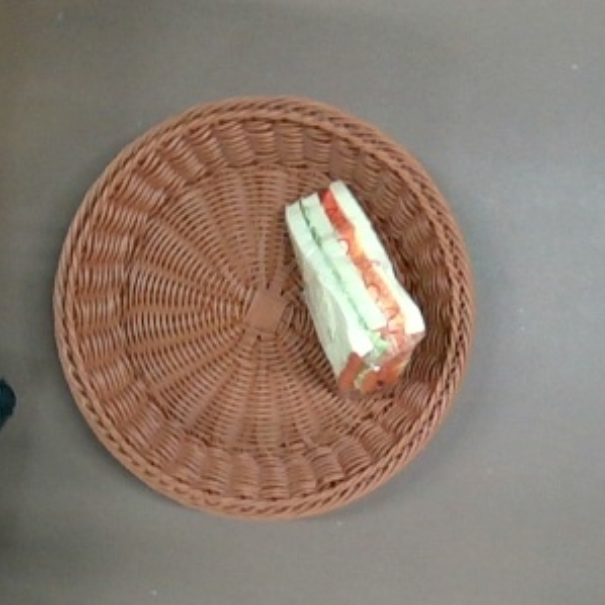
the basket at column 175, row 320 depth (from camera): 0.579 metres
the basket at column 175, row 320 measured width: 0.290 metres
